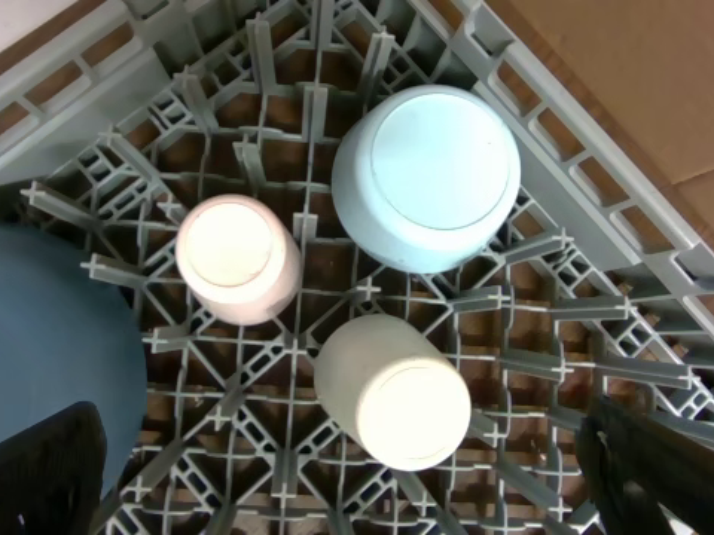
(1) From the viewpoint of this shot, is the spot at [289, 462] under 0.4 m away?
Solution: yes
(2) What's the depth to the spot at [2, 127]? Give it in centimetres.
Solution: 27.2
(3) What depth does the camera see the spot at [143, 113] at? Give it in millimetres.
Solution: 341
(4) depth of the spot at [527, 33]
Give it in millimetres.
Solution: 396
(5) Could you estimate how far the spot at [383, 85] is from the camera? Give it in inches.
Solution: 14.3
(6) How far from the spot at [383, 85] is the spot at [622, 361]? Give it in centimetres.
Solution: 26.6
